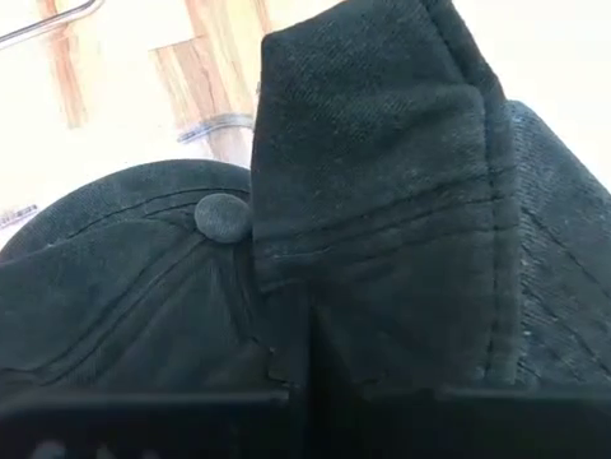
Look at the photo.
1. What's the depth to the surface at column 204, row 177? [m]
0.120
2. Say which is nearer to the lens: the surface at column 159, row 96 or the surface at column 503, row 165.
surface at column 503, row 165
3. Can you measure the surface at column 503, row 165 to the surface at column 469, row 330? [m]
0.037
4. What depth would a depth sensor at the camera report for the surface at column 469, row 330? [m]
0.095
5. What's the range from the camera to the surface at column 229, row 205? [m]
0.114
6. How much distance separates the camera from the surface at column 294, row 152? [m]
0.099
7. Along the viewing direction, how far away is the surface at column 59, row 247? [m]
0.105
